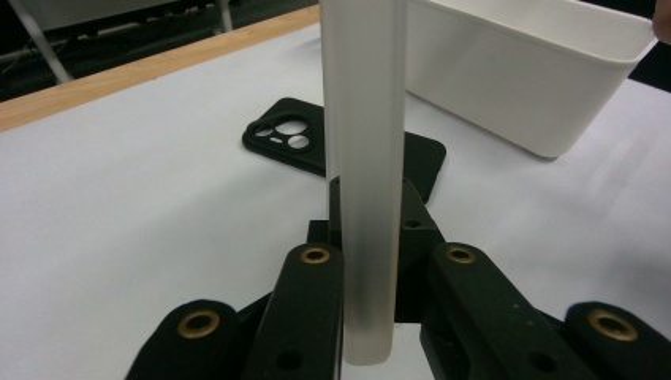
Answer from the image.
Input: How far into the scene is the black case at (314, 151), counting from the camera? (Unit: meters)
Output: 0.28 m from the camera.
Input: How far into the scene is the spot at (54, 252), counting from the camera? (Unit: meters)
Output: 0.22 m from the camera.
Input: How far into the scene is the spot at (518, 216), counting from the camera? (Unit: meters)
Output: 0.25 m from the camera.
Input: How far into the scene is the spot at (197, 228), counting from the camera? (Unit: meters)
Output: 0.24 m from the camera.
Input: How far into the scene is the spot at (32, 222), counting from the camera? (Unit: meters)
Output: 0.24 m from the camera.
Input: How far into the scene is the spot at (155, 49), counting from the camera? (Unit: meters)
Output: 1.71 m from the camera.
